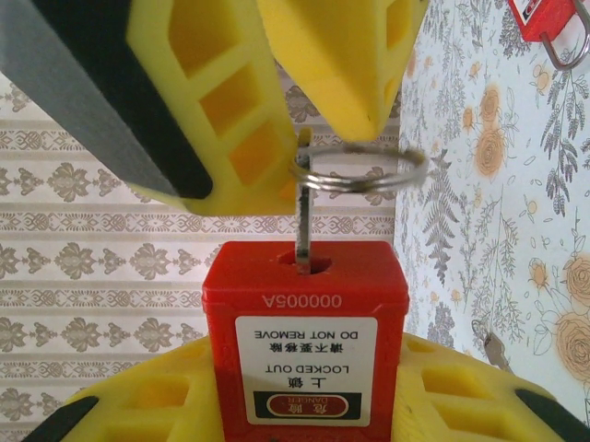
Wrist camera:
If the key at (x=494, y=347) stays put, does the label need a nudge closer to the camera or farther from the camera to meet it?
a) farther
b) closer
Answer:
a
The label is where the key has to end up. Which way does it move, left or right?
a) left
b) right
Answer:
a
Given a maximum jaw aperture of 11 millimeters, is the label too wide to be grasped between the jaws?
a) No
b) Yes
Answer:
b
